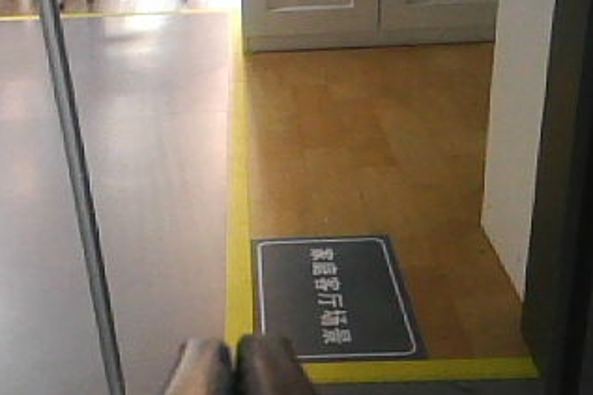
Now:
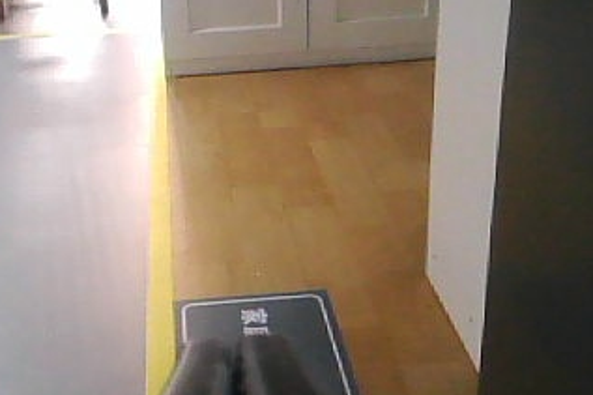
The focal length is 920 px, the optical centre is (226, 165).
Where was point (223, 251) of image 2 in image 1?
[294, 201]
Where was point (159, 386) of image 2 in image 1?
[239, 307]
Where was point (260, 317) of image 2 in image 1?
[328, 255]
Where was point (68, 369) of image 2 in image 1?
[156, 289]
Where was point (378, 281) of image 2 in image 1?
[436, 230]
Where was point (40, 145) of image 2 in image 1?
[128, 108]
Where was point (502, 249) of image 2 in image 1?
[545, 184]
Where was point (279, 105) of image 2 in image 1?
[349, 80]
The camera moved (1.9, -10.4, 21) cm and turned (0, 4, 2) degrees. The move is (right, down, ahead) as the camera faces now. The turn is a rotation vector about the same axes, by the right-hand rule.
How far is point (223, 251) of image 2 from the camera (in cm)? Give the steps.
In image 1: (294, 201)
Lens distortion: small
Corrected for the turn = (294, 201) rotated by (0, -4, -2) degrees = (231, 200)
Disparity in y = 200 - 251 = -51 px
Pixels from centre = 200 - 165 = 35 px
Depth = (focal length * move down - pixels from centre * move ahead) / disparity = (920 * (-10.4) - 35 * 21) / (-51) = (-9568 - 735) / (-51) = -10303 / (-51) = 202.0 cm
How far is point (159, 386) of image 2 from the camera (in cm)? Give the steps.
In image 1: (239, 307)
Lens distortion: small
Corrected for the turn = (239, 307) rotated by (0, -4, -2) degrees = (180, 308)
Disparity in y = 308 - 386 = -78 px
Pixels from centre = 308 - 165 = 143 px
Depth = (focal length * move down - pixels from centre * move ahead) / disparity = (920 * (-10.4) - 143 * 21) / (-78) = (-9568 - 3003) / (-78) = -12571 / (-78) = 161.2 cm
